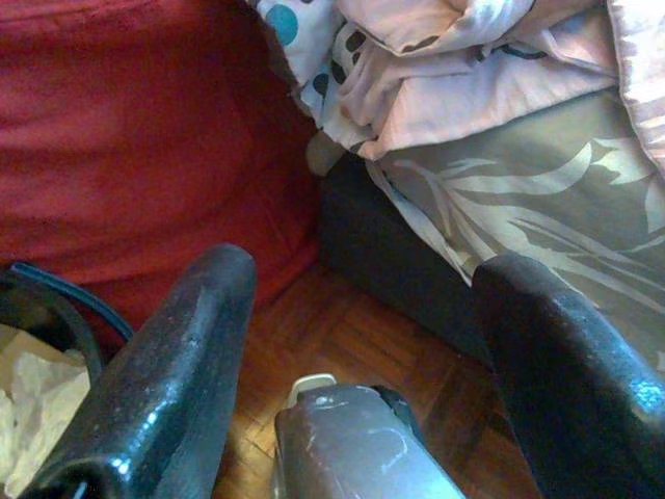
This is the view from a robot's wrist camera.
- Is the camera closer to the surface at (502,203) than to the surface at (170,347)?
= Nope.
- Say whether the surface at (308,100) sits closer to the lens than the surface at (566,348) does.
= Nope.
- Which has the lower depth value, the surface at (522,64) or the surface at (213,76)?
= surface at (522,64)
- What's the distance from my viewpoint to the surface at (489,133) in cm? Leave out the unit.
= 30.2
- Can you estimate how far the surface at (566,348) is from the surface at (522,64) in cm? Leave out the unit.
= 25.9
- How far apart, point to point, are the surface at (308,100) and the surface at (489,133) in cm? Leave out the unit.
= 14.7
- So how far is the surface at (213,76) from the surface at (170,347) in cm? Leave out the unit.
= 35.4
